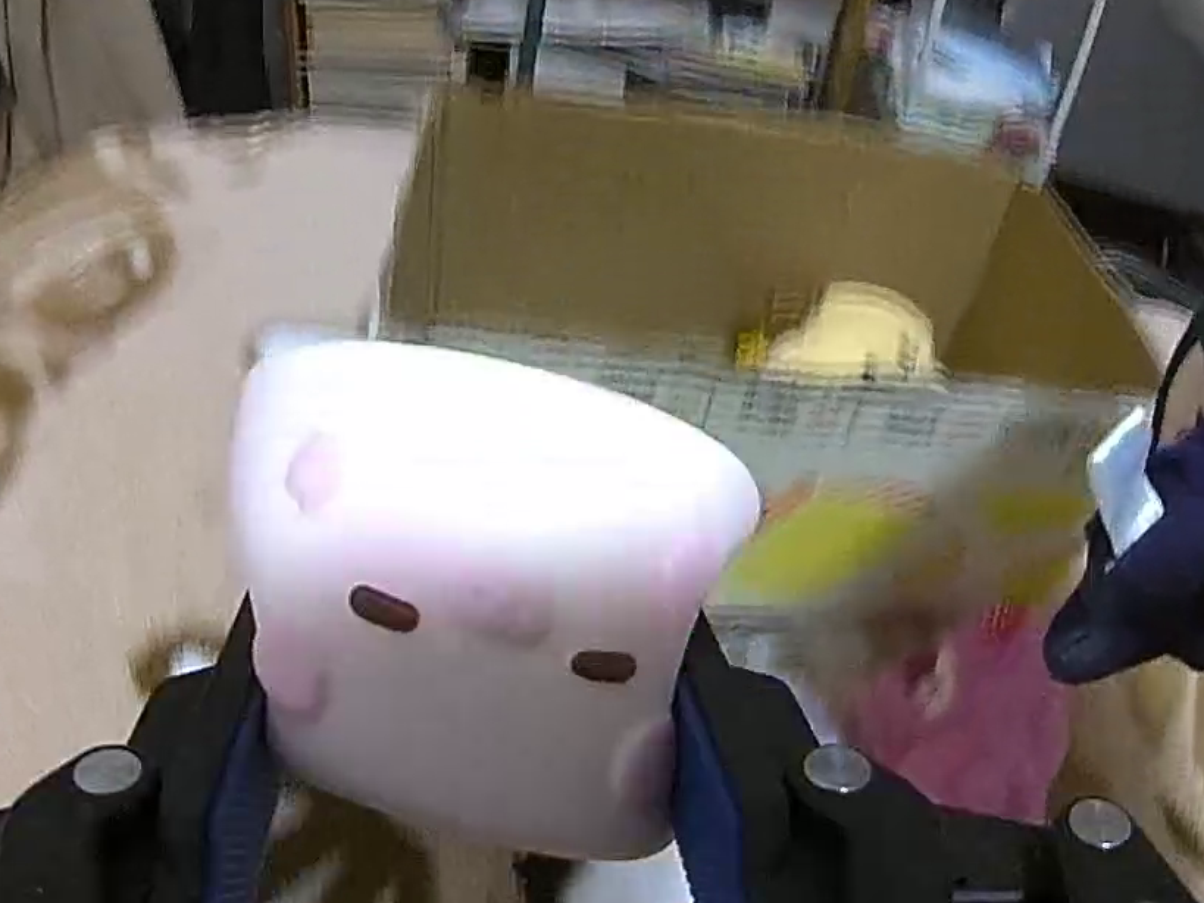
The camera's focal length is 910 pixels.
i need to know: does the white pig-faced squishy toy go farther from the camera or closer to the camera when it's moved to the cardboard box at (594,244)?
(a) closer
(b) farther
b
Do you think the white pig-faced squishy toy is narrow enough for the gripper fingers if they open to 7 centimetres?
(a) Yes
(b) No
a
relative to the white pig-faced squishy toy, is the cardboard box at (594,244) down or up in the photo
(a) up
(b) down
a
